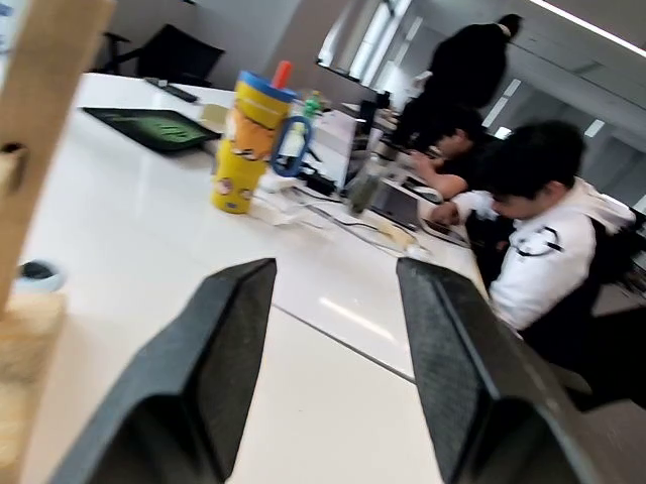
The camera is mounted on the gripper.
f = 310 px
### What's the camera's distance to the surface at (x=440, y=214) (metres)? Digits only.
0.942

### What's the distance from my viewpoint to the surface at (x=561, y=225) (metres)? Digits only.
0.709

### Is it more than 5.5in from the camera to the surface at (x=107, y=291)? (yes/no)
yes

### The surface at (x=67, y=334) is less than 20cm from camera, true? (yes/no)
no

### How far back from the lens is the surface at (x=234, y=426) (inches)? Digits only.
2.7

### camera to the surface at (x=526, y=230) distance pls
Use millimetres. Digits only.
761

